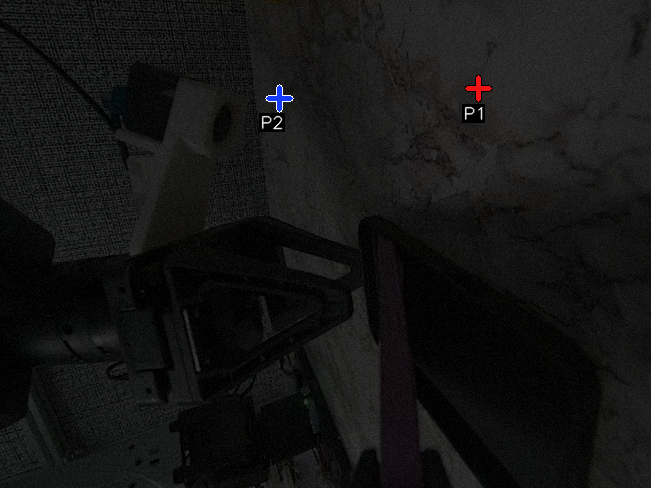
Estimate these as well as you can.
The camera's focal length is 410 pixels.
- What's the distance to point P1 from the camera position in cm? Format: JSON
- {"result_cm": 12.7}
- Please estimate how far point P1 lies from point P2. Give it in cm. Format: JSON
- {"result_cm": 34.0}
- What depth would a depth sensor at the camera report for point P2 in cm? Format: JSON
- {"result_cm": 44.1}
